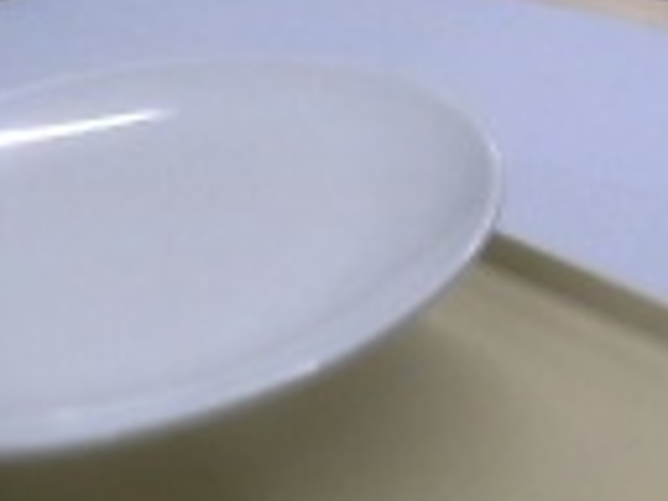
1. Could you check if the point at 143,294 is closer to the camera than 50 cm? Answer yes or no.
Yes.
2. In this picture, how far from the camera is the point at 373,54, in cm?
53.7 cm.
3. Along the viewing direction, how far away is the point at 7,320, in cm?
29.1 cm.
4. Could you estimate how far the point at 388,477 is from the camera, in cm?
29.4 cm.
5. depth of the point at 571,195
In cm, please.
41.6 cm.
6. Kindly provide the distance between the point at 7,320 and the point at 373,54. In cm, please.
28.8 cm.
